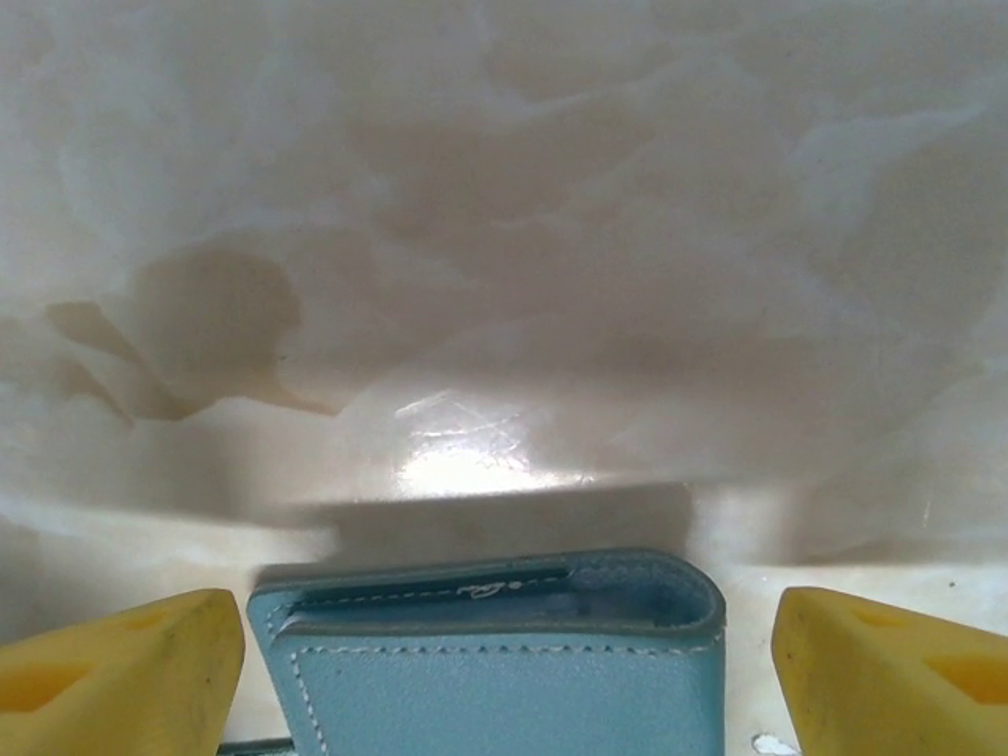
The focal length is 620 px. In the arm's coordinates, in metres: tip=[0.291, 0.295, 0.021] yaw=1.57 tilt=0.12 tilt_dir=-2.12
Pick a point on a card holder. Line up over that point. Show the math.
Card holder: at (564, 654)
Spot straight below the gripper: (508, 618)
Offset right in the picture ~ 0.008 m
Offset up in the picture ~ -0.002 m
Picture right, in the arm's axes = (cos(yaw), sin(yaw)) = (cos(1.57), sin(1.57)) = (0.001, 1.000)
Picture up, in the arm's axes = (-sin(yaw), cos(yaw)) = (-1.000, 0.001)
Move = offset right * picture right + offset up * picture up = 0.008 * (0.001, 1.000) + (-0.002) * (-1.000, 0.001) = (0.002, 0.008) m
Goal = tip + move = (0.291, 0.295) + (0.002, 0.008) = (0.293, 0.303) m
Length of the move = sqrt(0.002**2 + 0.008**2) = 0.008 m
Lined up to begin with (within 0.02 m)? 0.008 < 0.02, so yes
